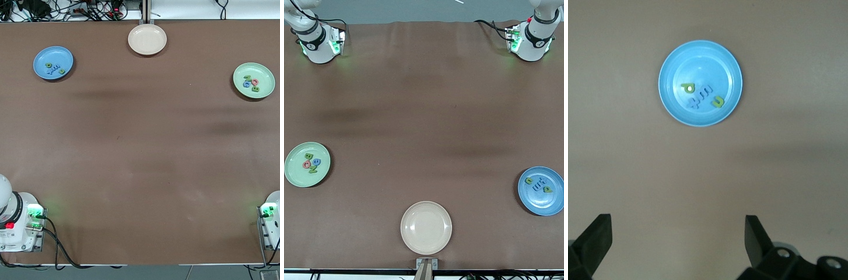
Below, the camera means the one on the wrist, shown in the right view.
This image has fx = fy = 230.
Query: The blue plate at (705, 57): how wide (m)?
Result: 0.200
